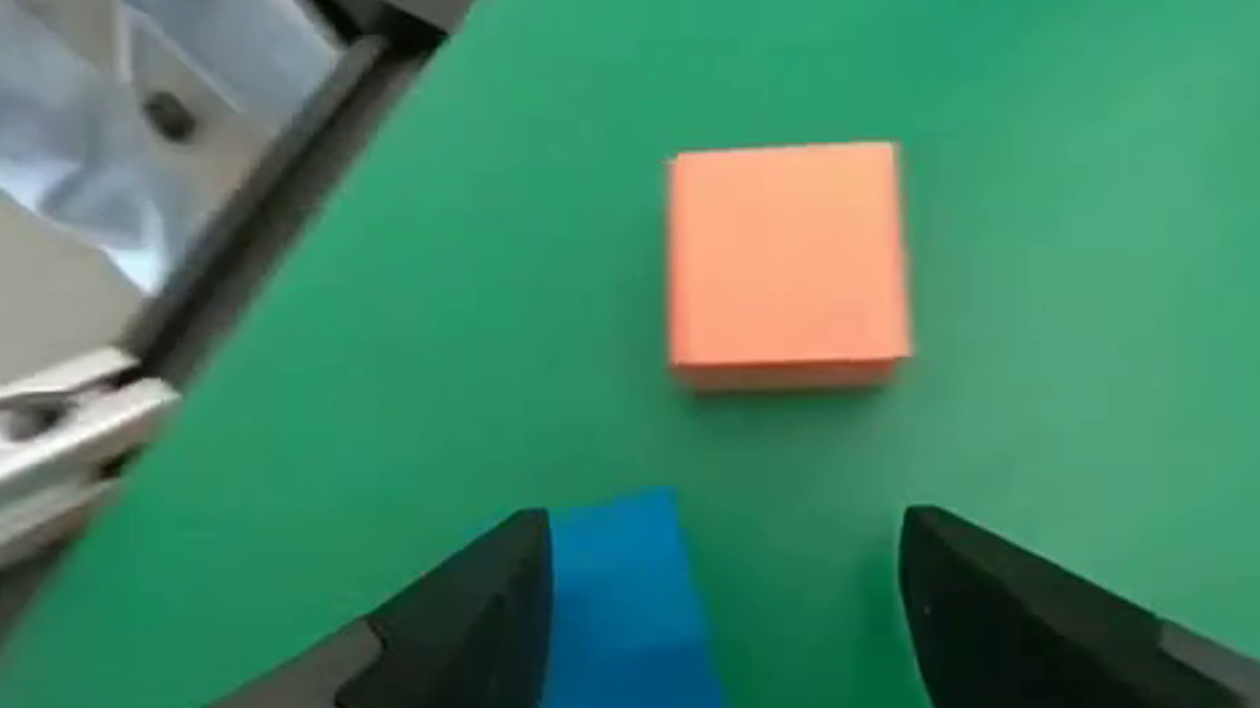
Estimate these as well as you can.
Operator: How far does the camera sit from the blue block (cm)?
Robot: 11.5 cm
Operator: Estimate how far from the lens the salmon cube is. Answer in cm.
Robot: 11.9 cm
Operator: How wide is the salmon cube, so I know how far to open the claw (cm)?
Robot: 3.2 cm
